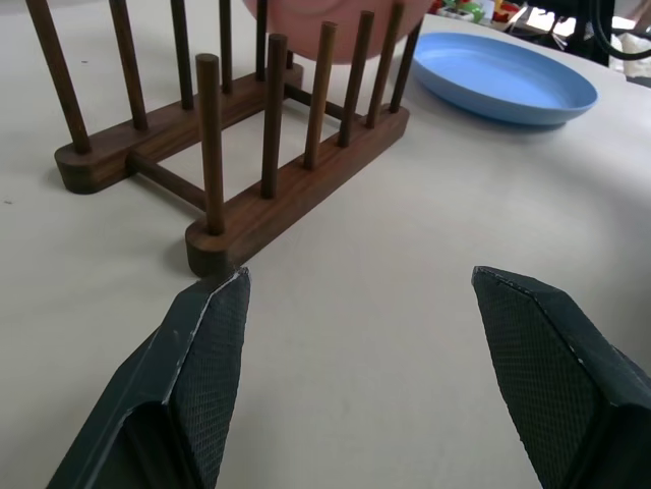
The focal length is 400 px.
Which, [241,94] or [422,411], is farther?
[241,94]

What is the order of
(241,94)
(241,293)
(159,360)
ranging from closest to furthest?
(159,360), (241,293), (241,94)

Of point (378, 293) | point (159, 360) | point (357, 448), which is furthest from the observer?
point (378, 293)

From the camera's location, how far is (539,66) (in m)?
0.45

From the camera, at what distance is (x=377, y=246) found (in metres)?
0.23

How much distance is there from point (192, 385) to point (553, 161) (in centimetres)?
35.3

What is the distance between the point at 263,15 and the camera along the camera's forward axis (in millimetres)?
271

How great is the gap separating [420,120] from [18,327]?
31.6 cm

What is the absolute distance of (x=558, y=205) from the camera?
0.29 metres

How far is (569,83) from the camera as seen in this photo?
412mm

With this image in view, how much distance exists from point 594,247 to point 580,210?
0.04m

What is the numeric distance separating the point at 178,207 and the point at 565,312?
203 mm

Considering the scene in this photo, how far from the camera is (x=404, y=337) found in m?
0.18

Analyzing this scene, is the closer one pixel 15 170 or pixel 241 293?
pixel 241 293

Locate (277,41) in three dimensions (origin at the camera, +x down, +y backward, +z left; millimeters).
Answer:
(-85, -165, 20)

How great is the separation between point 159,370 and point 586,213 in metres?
0.31

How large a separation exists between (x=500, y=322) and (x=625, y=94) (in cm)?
55.4

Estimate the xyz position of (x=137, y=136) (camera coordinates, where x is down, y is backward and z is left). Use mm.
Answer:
(-66, -237, 112)

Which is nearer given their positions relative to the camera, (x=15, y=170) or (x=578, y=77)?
(x=15, y=170)

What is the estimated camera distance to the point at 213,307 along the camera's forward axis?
0.08 metres

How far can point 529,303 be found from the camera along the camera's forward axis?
7.7 cm

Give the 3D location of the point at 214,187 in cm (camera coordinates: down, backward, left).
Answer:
(-2.4, -16.7, 4.6)

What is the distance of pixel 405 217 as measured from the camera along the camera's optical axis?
0.828ft
